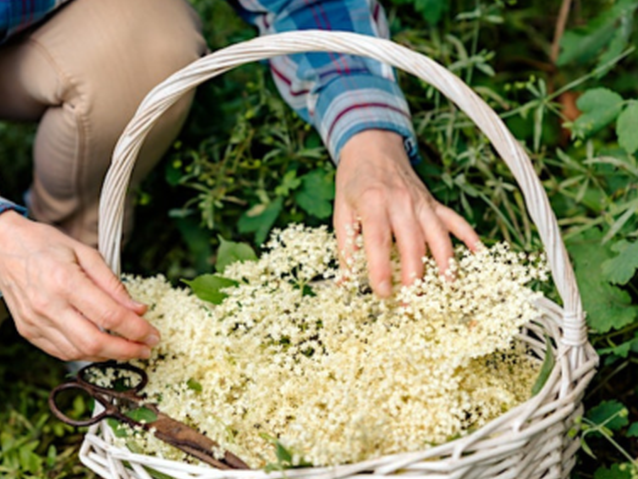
please estimate depth for the woven basket rim seen at (388, 459)
Give it in metres. Answer in a sentence.
Answer: I'd estimate 1.17 m.
Depth reading at the basket handle seen at (368, 51), in metres? Answer in a sentence.
Answer: The depth is 1.23 m.
In this photo, does the garden scissors seen at (134, 401) lie less than 1 m from the point the shot was taken from? Yes or no?
Answer: no
How distant is the garden scissors seen at (134, 401) from the woven basket rim seen at (388, 459), in metres? Tell me briefly.
Answer: Best guess: 0.26 m.
